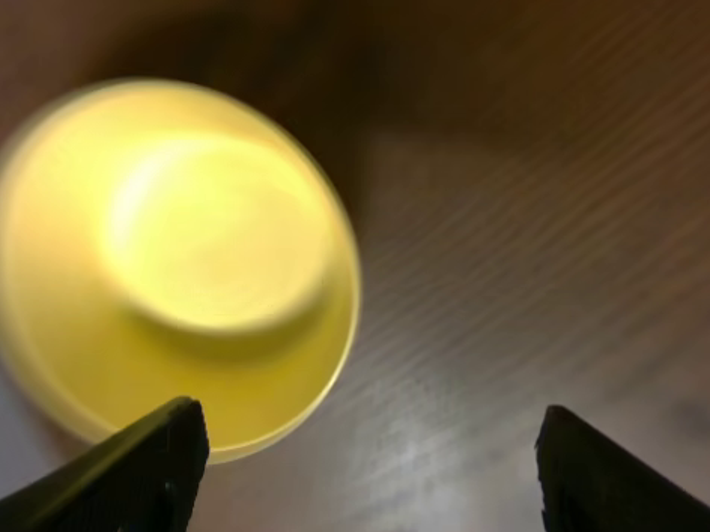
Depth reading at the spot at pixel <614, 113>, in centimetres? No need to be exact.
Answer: About 17 cm.
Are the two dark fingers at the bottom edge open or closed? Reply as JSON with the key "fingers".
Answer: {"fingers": "open"}
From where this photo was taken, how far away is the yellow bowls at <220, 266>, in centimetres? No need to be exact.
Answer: About 19 cm.
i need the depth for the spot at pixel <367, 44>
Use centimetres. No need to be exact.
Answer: About 17 cm.
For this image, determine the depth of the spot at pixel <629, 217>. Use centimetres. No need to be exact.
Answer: About 17 cm.
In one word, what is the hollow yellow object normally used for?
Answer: Holding
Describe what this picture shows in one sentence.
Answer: A blurry close view shows a round yellow cup or bowl on a dark brown surface, with two dark gripper fingers spread apart at the bottom edge.
